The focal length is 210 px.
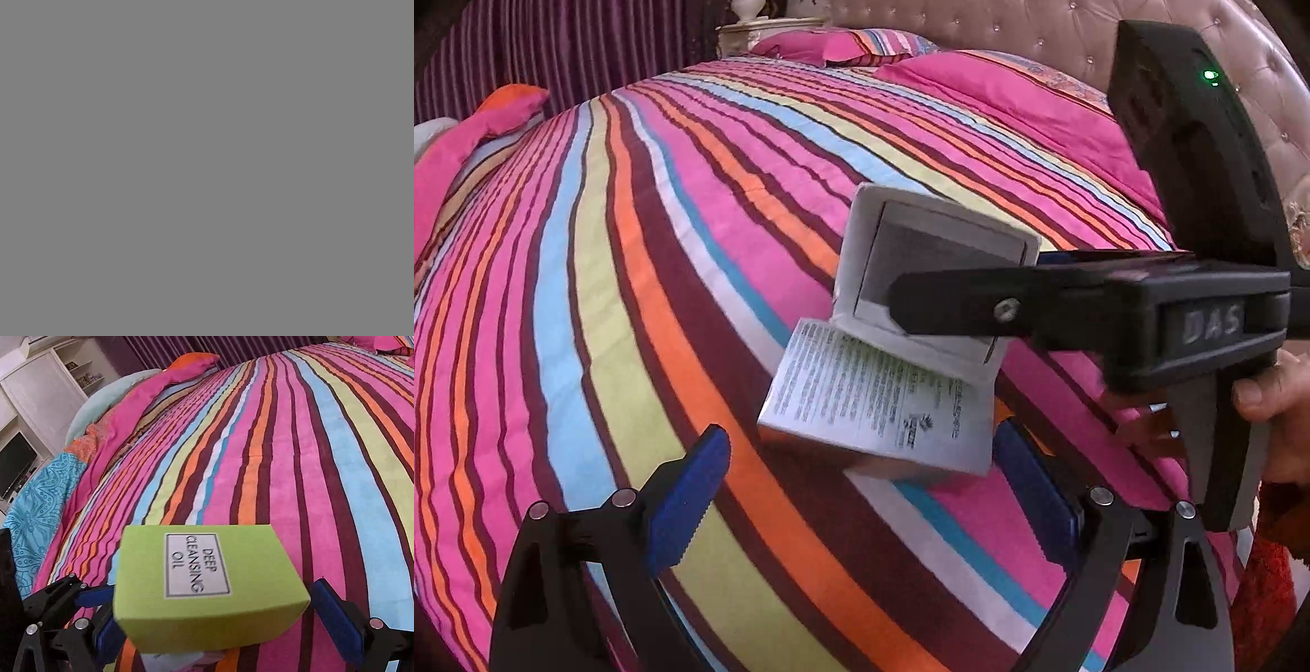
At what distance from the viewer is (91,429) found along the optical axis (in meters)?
0.617

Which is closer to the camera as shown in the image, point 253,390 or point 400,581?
point 400,581

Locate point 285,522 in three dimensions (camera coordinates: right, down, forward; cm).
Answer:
(6.2, 1.4, 15.3)

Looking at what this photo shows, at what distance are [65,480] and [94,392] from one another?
9.176 ft

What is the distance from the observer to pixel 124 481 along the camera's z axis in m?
0.426

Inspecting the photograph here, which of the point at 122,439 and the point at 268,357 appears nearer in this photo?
the point at 122,439

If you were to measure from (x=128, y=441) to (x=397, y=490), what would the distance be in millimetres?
683

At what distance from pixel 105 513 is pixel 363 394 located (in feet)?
1.665

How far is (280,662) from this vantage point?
87 millimetres

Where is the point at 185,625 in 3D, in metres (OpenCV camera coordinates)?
(-0.009, 0.045, 0.067)

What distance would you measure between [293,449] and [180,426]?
35.3 centimetres

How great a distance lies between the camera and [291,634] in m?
0.095

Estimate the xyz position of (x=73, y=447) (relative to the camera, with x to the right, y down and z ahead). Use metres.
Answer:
(-0.455, -0.197, 0.567)

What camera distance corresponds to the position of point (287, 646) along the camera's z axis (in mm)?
92

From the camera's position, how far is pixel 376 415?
0.178 metres

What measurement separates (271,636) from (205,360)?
1.291 m

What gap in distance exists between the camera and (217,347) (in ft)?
6.265

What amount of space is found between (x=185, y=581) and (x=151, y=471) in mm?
320

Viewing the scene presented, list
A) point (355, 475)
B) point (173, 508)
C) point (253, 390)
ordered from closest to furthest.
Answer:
point (355, 475) → point (173, 508) → point (253, 390)

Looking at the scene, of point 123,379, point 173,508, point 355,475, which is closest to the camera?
point 355,475

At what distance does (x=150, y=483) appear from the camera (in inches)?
13.15

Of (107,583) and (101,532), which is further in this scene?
(101,532)

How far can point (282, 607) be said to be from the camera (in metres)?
0.071
